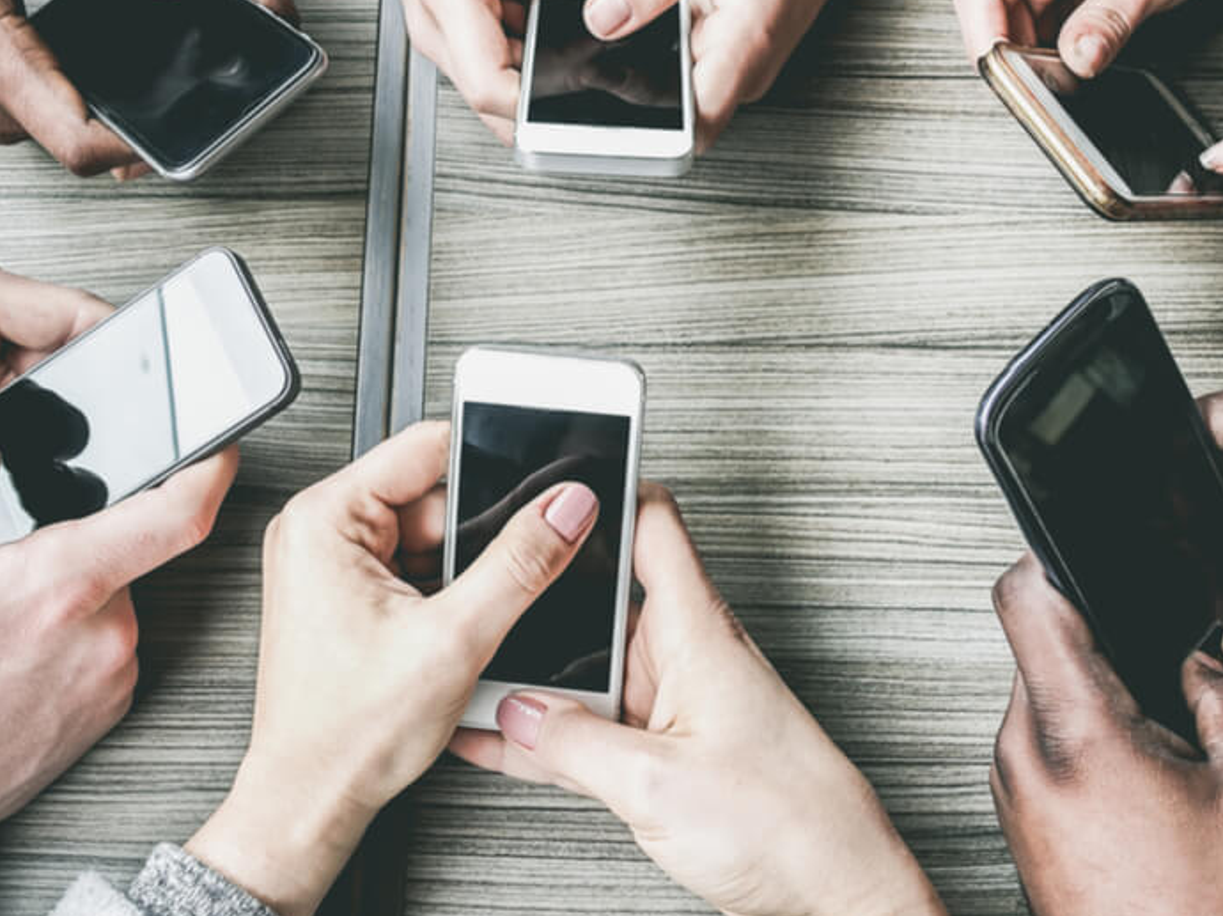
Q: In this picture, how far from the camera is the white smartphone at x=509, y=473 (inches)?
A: 18.6 inches.
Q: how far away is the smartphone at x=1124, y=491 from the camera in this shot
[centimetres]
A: 46.2 centimetres.
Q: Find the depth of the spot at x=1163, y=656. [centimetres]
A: 46.4 centimetres.
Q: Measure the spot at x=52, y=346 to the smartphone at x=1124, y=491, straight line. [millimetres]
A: 359 millimetres.
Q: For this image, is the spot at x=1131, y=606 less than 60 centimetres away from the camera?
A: Yep.
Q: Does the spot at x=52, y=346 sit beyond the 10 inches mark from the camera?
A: Yep.
